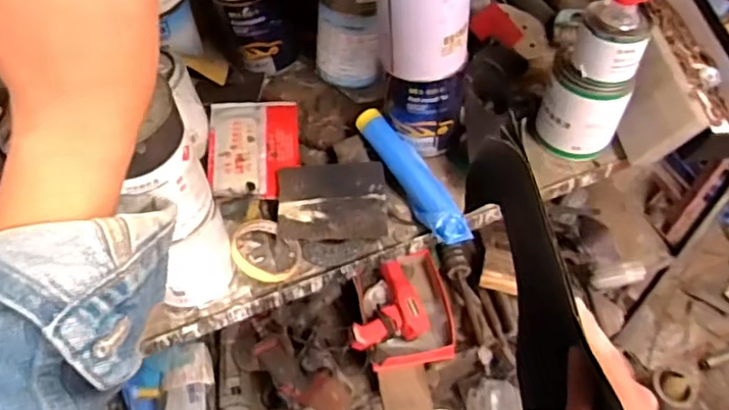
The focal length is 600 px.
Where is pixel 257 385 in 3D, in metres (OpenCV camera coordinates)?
(-0.196, 0.330, 1.100)

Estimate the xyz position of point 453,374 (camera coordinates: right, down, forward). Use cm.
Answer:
(23.7, 45.1, 159.4)

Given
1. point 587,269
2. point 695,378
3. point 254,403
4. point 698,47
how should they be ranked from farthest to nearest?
1. point 695,378
2. point 587,269
3. point 254,403
4. point 698,47

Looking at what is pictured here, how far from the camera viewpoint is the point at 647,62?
32.79 inches

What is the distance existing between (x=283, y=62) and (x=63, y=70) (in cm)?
71.8

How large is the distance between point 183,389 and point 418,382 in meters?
0.41

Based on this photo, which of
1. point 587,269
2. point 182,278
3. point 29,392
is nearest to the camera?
point 29,392

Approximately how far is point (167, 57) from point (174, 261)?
261 mm

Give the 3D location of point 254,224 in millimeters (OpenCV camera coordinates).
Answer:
(-137, 25, 747)

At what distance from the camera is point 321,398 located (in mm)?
1029

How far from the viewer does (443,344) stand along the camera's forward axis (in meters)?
1.10

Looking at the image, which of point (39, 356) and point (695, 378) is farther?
point (695, 378)

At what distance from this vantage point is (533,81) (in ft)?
2.91

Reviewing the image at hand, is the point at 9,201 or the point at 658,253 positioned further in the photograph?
the point at 658,253

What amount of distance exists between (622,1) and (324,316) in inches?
30.40

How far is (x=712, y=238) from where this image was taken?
178.6 cm

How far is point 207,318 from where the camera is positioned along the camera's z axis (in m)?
0.70

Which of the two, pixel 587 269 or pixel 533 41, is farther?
pixel 587 269

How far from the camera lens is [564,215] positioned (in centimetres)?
120.5

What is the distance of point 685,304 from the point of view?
171.7 cm

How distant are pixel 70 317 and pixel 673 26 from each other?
977mm

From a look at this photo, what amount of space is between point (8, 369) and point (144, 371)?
847mm

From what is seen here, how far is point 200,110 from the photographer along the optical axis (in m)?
0.82
